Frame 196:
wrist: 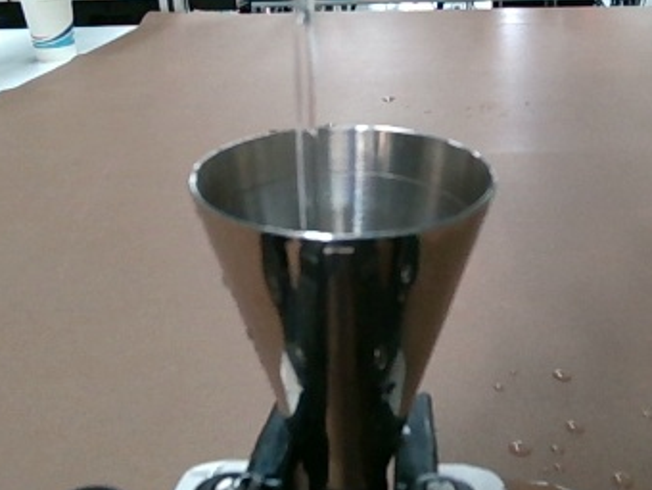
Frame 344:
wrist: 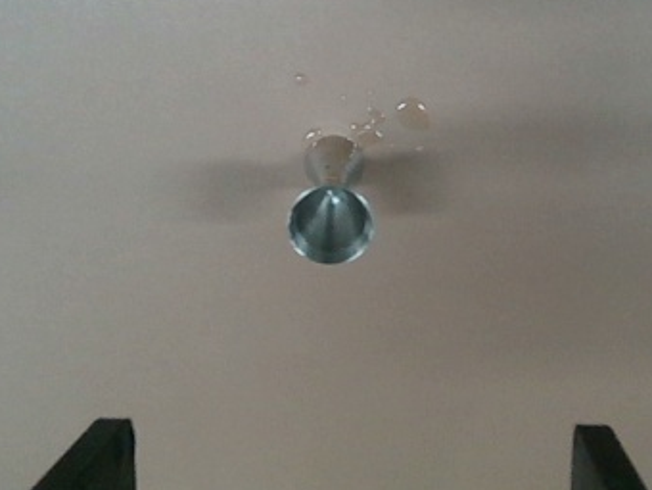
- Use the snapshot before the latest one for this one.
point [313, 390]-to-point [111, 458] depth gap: 17 cm
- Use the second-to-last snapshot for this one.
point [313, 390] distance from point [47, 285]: 33 cm
